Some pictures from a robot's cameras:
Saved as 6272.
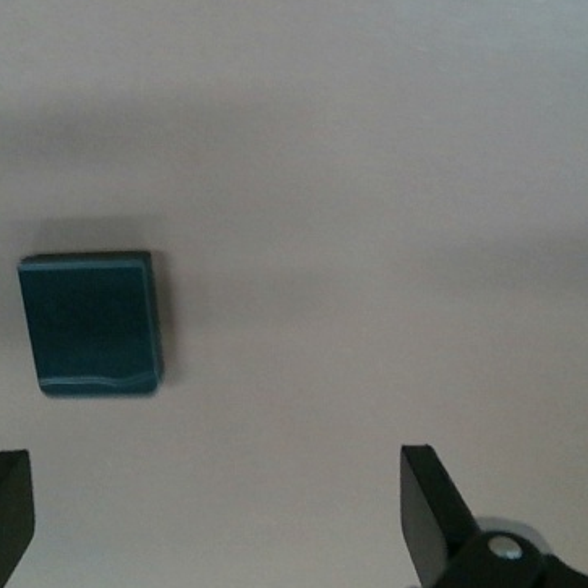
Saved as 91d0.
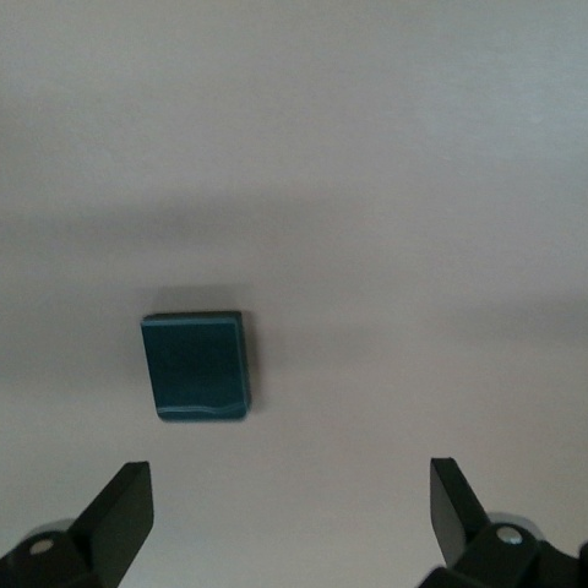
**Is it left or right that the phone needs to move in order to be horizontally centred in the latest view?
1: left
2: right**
2

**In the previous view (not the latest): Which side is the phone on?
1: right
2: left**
2

